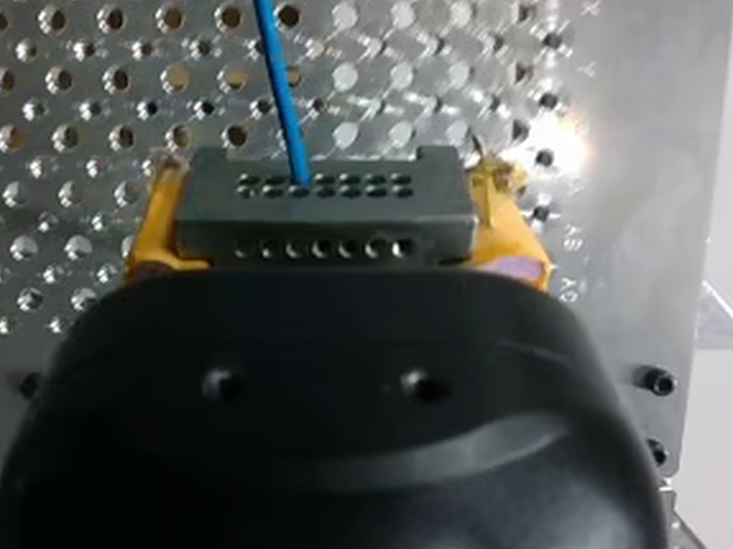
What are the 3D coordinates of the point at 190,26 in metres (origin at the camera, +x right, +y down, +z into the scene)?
(-0.061, -0.086, 0.262)

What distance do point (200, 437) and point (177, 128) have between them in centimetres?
21.8

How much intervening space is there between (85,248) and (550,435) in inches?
9.34

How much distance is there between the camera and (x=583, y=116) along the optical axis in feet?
0.925

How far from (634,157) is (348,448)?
24.4cm

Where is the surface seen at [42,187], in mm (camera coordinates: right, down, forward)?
(-118, -32, 271)

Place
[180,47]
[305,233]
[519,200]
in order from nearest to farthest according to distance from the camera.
1. [305,233]
2. [180,47]
3. [519,200]

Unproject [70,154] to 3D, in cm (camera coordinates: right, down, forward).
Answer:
(-10.7, -4.3, 26.9)

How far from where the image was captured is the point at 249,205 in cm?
12.3

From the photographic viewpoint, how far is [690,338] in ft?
1.005

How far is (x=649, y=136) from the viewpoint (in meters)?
0.286

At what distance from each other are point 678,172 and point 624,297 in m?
0.049

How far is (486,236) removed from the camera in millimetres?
130

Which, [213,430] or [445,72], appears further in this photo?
[445,72]

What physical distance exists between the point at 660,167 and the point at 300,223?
0.207 metres

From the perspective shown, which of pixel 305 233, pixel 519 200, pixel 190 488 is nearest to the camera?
pixel 190 488

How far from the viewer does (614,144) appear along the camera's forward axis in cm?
28.5

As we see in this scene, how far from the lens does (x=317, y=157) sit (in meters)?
0.278

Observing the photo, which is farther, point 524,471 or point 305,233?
point 305,233

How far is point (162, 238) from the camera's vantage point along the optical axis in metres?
0.124

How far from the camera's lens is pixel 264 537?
0.066 meters

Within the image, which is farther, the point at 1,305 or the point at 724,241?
the point at 724,241
